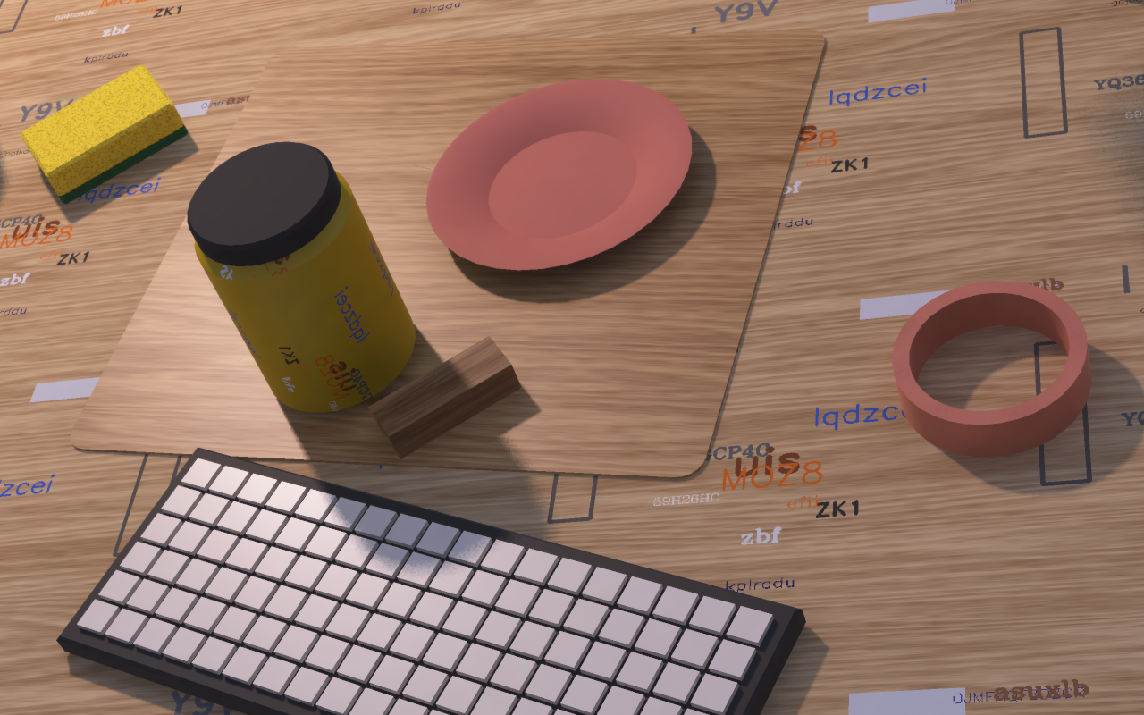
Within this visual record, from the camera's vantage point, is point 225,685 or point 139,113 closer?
point 225,685

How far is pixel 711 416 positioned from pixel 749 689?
0.573 ft

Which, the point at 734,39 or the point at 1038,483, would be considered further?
the point at 734,39

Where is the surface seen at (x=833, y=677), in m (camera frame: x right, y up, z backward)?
(0.116, -0.142, -0.915)

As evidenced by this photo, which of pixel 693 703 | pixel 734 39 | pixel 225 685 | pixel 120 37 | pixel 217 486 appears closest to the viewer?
pixel 693 703

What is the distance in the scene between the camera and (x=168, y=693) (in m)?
1.012

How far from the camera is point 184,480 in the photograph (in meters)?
1.084

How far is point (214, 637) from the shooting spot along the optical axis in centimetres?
100.9

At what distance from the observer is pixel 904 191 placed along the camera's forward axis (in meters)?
1.111

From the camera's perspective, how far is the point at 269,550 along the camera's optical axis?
1035mm

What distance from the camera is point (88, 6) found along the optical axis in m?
1.456

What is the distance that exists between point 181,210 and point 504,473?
0.335 m

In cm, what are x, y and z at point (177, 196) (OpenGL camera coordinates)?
(-24.5, 10.0, -128.0)

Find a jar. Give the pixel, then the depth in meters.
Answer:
[301,276], 1.034 meters

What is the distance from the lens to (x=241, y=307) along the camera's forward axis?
1054 mm

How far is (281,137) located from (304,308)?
0.270 meters

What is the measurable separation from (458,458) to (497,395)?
0.136 feet

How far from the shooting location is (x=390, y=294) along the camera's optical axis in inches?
43.00
